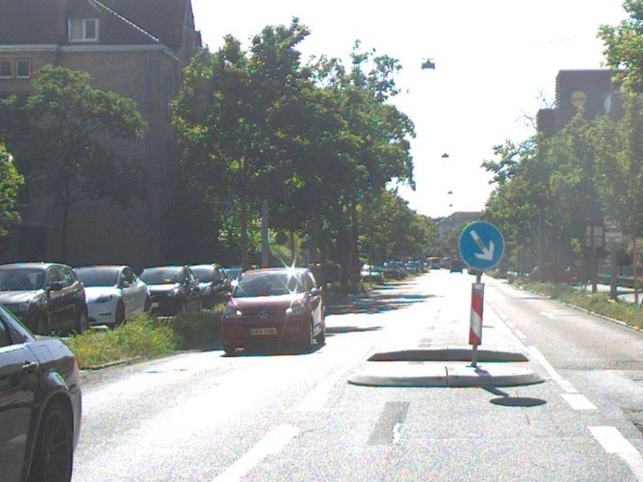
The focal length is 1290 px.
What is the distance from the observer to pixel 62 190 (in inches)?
2369

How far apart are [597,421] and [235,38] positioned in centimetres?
2812

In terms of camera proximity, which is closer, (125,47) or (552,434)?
(552,434)

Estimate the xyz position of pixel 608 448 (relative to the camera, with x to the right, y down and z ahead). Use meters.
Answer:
(2.28, 1.57, 10.14)

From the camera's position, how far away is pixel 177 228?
72.8 metres

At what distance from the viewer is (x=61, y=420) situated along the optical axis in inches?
313

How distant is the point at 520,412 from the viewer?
41.4 ft

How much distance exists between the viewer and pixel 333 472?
9.22 meters

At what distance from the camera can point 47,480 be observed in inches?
317

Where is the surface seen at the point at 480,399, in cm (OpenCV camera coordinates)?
(171, 163, 1387)

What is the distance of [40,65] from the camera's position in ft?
241

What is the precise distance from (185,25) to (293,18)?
134ft

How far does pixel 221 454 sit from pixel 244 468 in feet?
3.15

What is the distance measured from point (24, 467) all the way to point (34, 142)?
189 feet

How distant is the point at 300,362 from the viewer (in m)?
20.1

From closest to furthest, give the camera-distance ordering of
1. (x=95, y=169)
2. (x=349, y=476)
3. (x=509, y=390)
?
(x=349, y=476)
(x=509, y=390)
(x=95, y=169)

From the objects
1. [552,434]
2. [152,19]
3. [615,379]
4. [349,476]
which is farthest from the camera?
[152,19]

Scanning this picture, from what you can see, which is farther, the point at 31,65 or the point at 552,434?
the point at 31,65

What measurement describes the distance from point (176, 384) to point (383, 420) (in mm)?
5020

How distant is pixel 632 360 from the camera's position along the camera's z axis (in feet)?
66.0

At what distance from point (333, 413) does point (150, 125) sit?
61.8 meters

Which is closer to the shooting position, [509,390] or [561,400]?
[561,400]

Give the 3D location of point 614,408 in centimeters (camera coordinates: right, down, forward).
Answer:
(293, 160, 1274)
